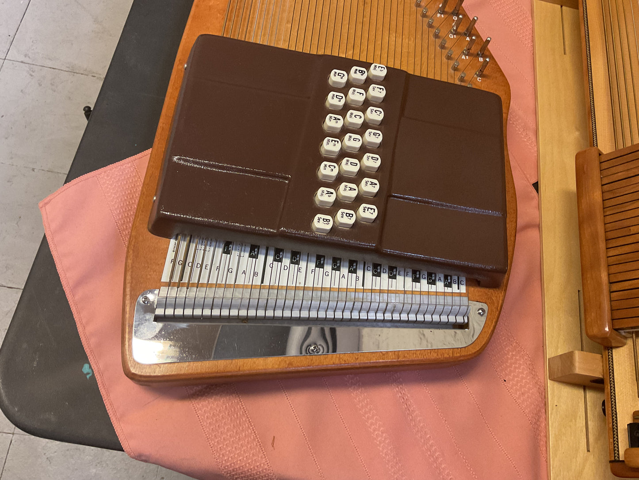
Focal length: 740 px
The distance separating the brown chord bar cover at [281, 160] and the curved wooden edge at [594, 251] is roughly 279 mm.
The distance separating the spot at pixel [425, 12] and the wooden clamp block at [577, 369] is roughly 375 mm.
The distance separating the spot at pixel [168, 233] and the spot at pixel [65, 302] is roughly 133 mm.
The distance from the camera to the brown chord bar cover is 612 mm.
The extra depth of the spot at pixel [425, 12] over the wooden clamp block at [577, 369] is 116 mm.
The estimated depth of the curved wooden edge at [594, 251] from the camera is 640 mm.
